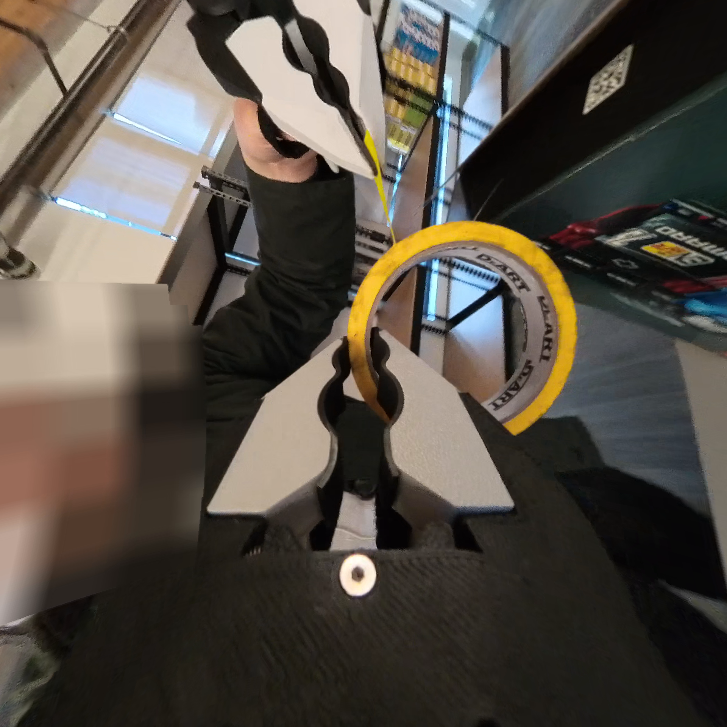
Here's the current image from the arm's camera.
The camera depth at the yellow tape roll at column 551, row 314 is 130 millimeters.
Measured from the camera, the surface at column 111, row 87 is 1991 millimeters away.
Along the camera's viewing axis, the surface at column 572, row 244 is 179 millimeters out.
